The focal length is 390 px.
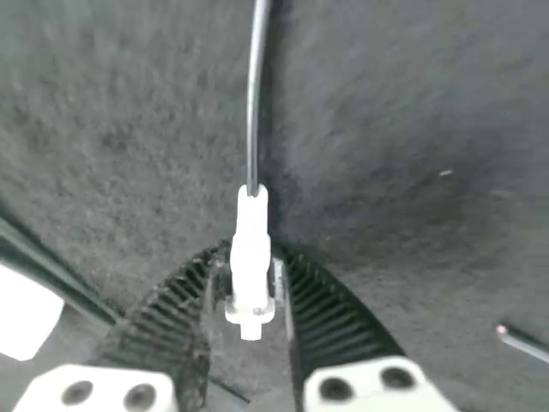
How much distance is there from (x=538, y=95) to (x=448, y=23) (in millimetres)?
27

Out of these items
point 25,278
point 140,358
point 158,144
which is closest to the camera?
point 140,358

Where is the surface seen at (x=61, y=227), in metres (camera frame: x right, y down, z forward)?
(-0.068, 0.009, 0.129)

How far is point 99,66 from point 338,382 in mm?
88

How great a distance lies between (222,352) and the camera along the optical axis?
161 mm

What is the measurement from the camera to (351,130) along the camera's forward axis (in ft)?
0.315

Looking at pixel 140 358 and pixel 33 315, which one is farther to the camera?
pixel 33 315

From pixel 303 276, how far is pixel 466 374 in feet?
0.298

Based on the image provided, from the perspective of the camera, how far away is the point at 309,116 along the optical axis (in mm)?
95

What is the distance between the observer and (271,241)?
0.396ft

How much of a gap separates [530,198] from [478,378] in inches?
3.43

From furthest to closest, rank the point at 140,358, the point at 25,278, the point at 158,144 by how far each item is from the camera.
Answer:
the point at 25,278
the point at 158,144
the point at 140,358

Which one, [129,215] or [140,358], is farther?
[129,215]

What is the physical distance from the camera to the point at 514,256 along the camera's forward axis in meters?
0.113

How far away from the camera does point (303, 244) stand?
0.396ft

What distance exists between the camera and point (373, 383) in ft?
0.246

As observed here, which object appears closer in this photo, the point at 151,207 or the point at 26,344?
the point at 151,207

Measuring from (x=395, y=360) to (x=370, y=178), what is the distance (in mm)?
45

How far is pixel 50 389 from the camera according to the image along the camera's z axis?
0.241 feet

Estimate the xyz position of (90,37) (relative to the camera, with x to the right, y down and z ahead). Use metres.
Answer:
(-0.041, -0.037, 0.090)

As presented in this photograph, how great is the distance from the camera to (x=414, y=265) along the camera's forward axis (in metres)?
0.120

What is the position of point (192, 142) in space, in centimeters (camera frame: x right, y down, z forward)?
(-2.0, -1.5, 10.3)

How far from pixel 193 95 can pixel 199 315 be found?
0.177ft
